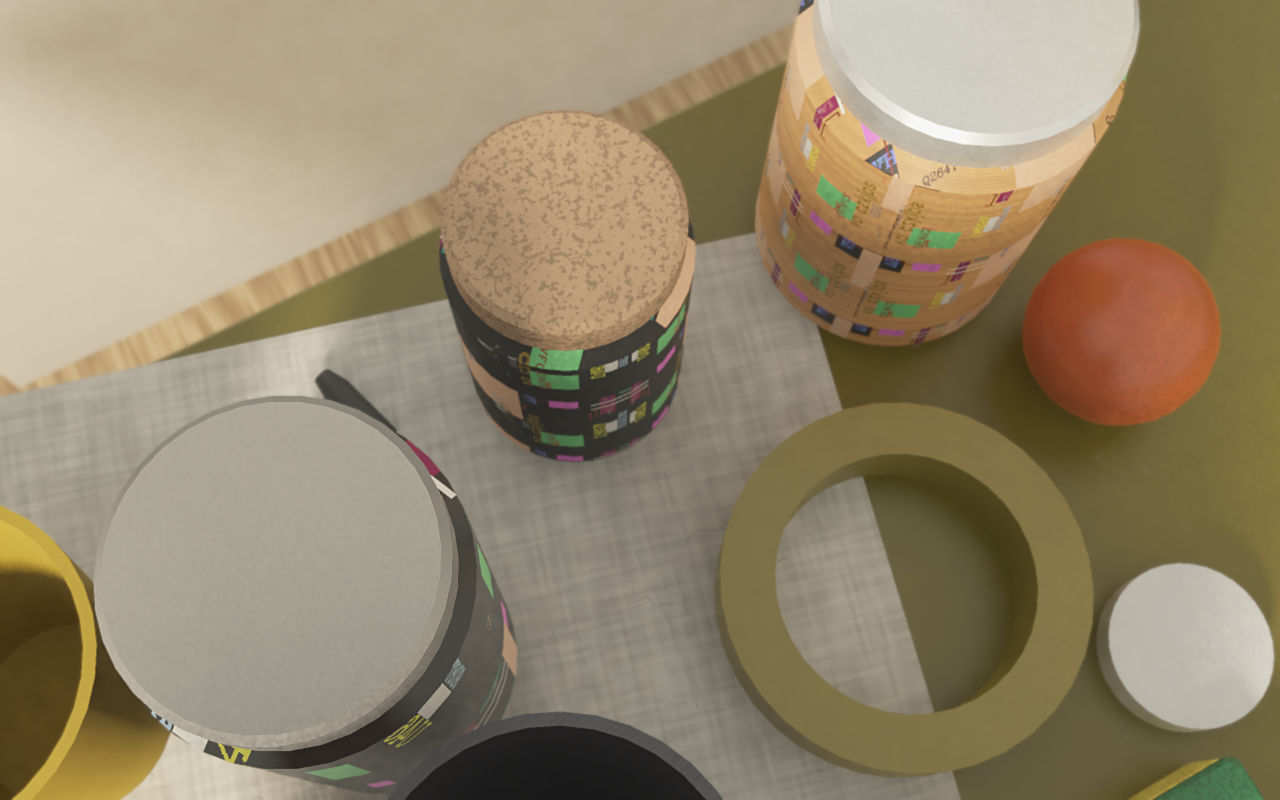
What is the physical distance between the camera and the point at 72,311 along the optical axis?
1.070m

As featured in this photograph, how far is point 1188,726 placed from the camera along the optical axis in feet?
1.303

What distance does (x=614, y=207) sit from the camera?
0.336 m

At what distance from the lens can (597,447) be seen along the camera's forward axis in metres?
0.412

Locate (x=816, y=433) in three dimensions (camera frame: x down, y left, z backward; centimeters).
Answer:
(1.0, -5.3, -41.0)

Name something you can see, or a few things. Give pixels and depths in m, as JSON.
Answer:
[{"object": "ball", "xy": [1121, 331], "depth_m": 0.390}]

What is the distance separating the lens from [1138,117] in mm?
473

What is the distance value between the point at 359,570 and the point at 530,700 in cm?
15.1

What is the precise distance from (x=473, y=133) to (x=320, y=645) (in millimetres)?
919

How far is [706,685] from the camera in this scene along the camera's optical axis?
0.410 meters

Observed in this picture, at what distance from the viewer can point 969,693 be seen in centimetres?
41.0

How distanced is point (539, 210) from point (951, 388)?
0.553 ft

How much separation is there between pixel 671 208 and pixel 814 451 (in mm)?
105

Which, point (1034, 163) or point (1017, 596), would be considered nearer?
point (1034, 163)

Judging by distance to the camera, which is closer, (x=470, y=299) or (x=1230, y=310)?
(x=470, y=299)

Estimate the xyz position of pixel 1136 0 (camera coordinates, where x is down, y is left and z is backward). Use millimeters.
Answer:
(-97, -121, -333)

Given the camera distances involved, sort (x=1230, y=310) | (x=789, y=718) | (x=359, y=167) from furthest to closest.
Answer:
(x=359, y=167), (x=1230, y=310), (x=789, y=718)

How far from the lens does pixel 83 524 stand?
422mm
